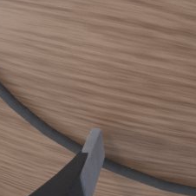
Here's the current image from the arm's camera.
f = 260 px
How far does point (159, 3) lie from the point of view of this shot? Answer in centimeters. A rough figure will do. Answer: Somewhere near 11 cm.
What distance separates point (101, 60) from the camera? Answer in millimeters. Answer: Close to 128 mm.
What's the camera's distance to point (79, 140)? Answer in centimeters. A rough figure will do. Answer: I'd estimate 15 cm.
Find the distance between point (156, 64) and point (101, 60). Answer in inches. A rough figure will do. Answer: approx 1 in
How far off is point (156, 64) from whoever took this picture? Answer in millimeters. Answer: About 122 mm from the camera.
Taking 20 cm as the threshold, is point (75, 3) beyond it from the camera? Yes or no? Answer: no
